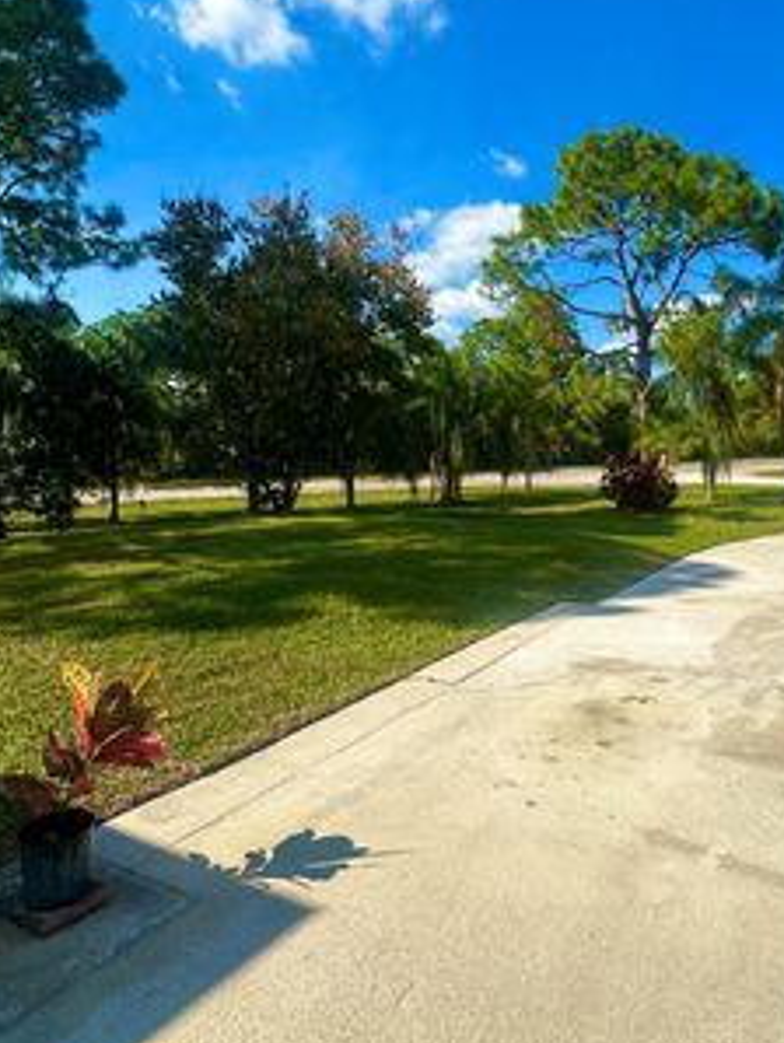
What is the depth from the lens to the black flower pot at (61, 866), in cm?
252.7
